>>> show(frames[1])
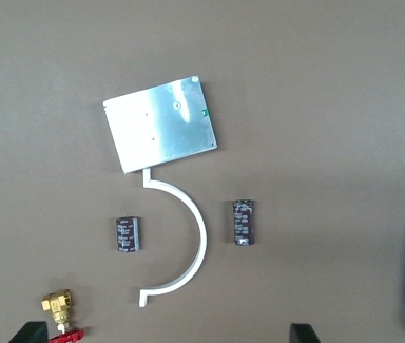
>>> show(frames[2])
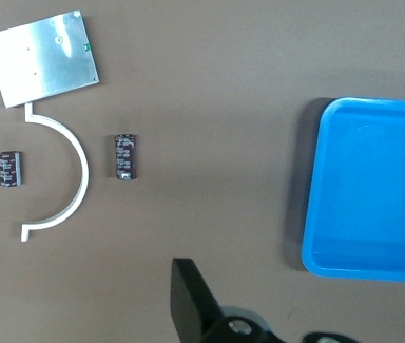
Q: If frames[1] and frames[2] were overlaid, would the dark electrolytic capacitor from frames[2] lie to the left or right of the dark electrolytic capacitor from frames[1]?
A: left
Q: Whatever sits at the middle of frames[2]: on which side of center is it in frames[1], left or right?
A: right
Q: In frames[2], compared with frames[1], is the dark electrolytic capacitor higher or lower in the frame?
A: higher
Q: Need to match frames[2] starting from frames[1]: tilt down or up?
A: down
